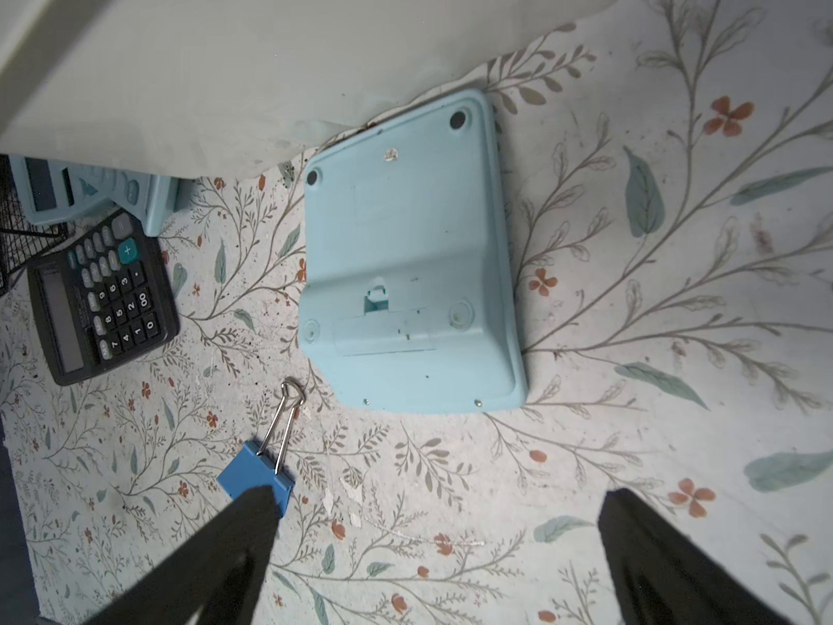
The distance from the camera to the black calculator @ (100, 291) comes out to 0.322 meters.
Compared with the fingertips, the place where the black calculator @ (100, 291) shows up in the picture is higher.
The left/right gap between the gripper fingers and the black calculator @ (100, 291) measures 0.316 meters left.
